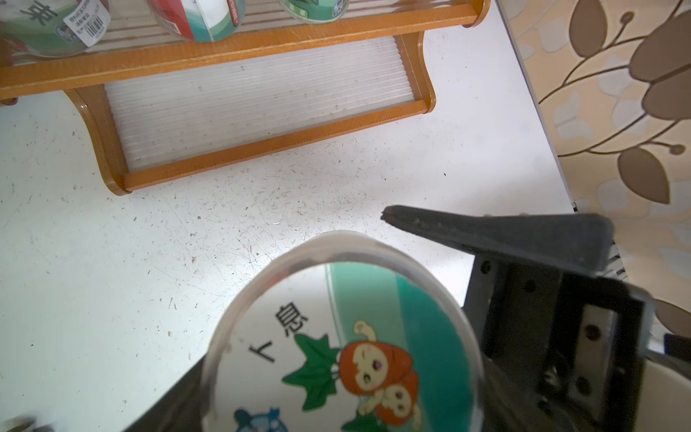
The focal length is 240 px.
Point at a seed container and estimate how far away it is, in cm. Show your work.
Position in the image: (337, 337)
Edge pixels: (214, 331), (473, 331)
Size in pixels = 473 - 214 = 259 px
Real size ≈ 7.5 cm
Depth = focal length × real size / size in pixels = 240 × 7.5 / 259 = 6.9 cm
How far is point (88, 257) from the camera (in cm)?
30.9
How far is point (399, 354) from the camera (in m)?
0.07
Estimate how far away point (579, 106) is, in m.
0.52
